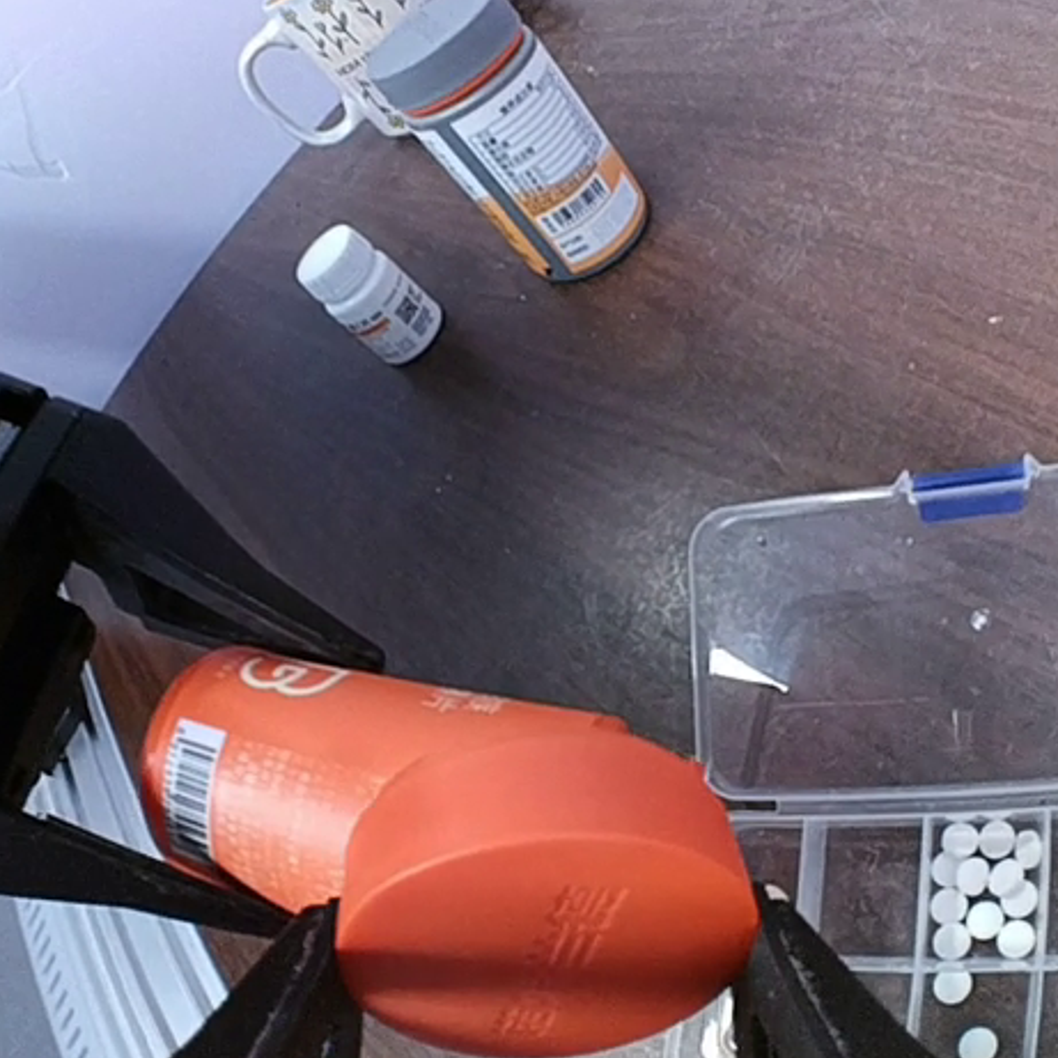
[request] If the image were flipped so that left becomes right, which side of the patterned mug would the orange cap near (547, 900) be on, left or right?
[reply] left
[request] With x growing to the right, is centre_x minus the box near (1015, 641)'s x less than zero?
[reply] yes
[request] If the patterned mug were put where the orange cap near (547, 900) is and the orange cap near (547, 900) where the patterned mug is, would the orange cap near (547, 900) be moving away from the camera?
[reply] yes
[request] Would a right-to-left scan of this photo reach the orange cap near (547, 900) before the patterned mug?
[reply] yes
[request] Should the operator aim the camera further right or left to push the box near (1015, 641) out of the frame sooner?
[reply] left
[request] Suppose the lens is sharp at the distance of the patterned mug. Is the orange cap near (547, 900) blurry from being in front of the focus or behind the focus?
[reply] in front of the focus
